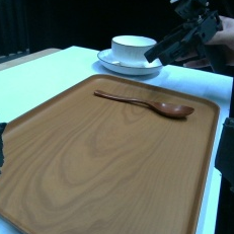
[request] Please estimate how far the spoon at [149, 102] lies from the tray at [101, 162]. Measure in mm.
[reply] around 178 millimeters
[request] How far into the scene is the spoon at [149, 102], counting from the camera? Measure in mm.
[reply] around 414 millimeters
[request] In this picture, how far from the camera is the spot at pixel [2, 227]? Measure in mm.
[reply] around 191 millimeters
